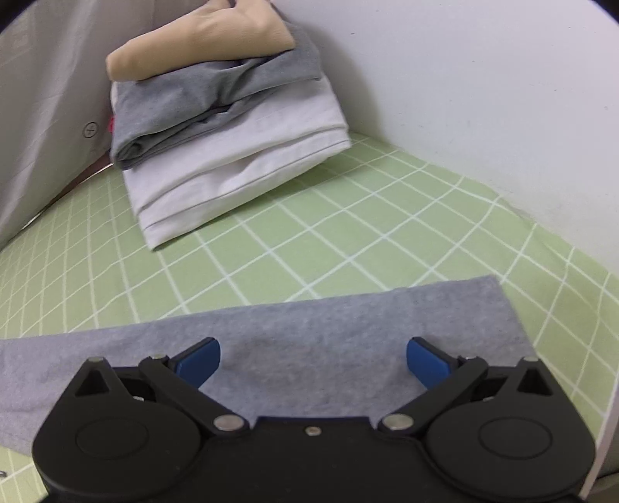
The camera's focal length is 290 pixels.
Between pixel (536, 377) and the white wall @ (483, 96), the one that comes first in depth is pixel (536, 377).
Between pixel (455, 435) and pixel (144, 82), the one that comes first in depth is pixel (455, 435).
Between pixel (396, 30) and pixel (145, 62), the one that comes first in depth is pixel (145, 62).
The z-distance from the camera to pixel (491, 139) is 0.22 meters.
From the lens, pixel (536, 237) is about 0.21 meters away.
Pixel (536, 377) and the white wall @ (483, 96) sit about 0.25 meters from each other.
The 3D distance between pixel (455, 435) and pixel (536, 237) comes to 0.24 meters.
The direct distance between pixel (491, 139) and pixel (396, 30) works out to 0.15 meters.
